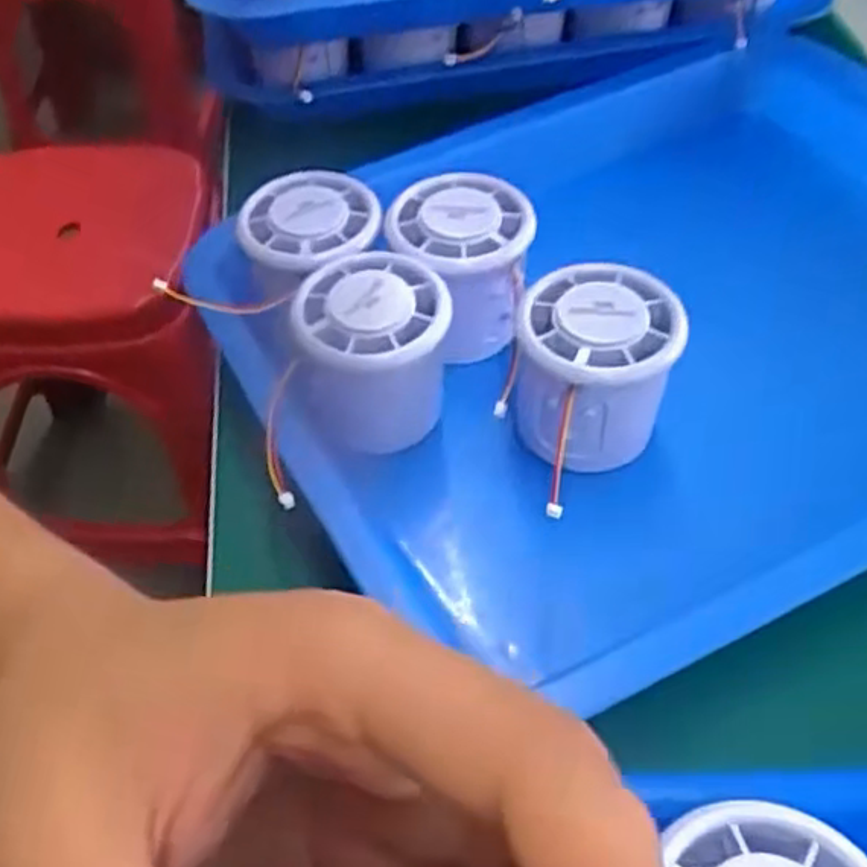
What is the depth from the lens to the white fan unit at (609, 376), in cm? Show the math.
Opposite edges: (644, 270), (549, 517)
True size across the view ≈ 9.6 cm
Apparent size = sqrt((644 - 549)^2 + (517 - 270)^2) = 265 px
Focal length ≈ 940 px
Depth = focal length * true size / apparent size = 940 * 9.6 / 265 = 34.1 cm
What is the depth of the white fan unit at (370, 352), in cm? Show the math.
Opposite edges: (370, 250), (370, 454)
True size across the view ≈ 7.7 cm
Apparent size = 454 - 250 = 204 px
Depth = focal length * true size / apparent size = 940 * 7.7 / 204 = 35.5 cm
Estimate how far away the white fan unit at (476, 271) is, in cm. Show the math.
Opposite edges: (460, 172), (460, 365)
True size across the view ≈ 7.8 cm
Apparent size = 365 - 172 = 193 px
Depth = focal length * true size / apparent size = 940 * 7.8 / 193 = 38.0 cm
